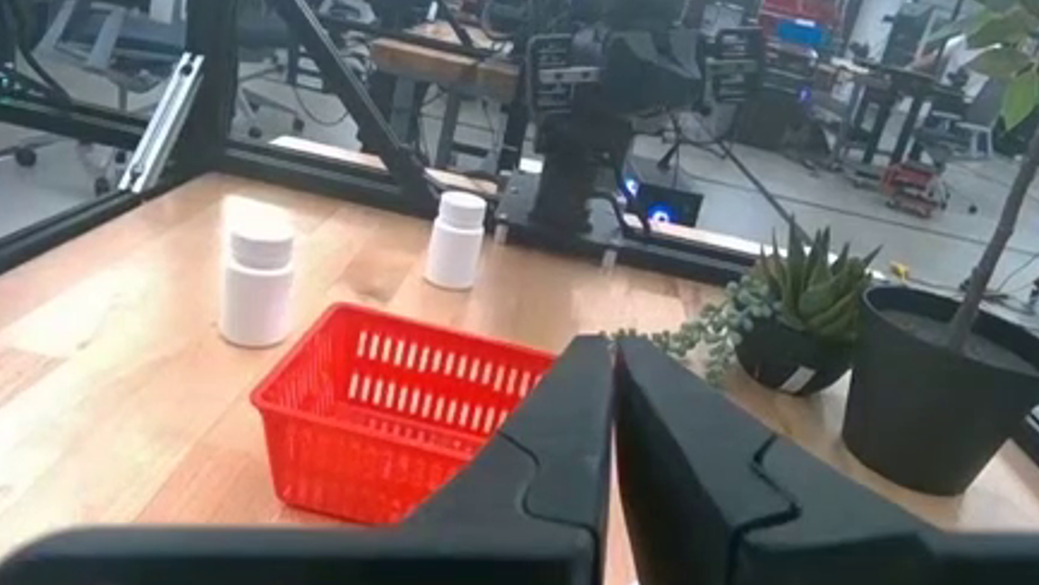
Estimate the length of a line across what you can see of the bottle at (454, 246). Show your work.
Physical span ≈ 7.4 cm
Opposite edges: (448, 286), (464, 194)
Apparent span = sqrt((464 - 448)^2 + (286 - 194)^2) = 93 px
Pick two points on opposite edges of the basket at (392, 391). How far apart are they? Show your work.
Physical span ≈ 12.2 cm
Opposite edges: (291, 505), (448, 329)
Apparent span = sqrt((448 - 291)^2 + (505 - 329)^2) = 236 px
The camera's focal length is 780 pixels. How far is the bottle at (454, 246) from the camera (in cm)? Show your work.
Distance from the camera = focal length * physical span / apparent span = 780 * 7.4 / 93 = 62.1 cm
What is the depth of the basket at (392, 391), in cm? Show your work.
Distance from the camera = focal length * physical span / apparent span = 780 * 12.2 / 236 = 40.3 cm
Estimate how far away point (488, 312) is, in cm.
59.8
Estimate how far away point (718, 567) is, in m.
0.066
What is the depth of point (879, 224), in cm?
455.7
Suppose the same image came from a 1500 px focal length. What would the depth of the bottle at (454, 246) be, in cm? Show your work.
Distance from the camera = focal length * physical span / apparent span = 1500 * 7.4 / 93 = 119.4 cm
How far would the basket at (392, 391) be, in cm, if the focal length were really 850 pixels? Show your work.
Distance from the camera = focal length * physical span / apparent span = 850 * 12.2 / 236 = 43.9 cm
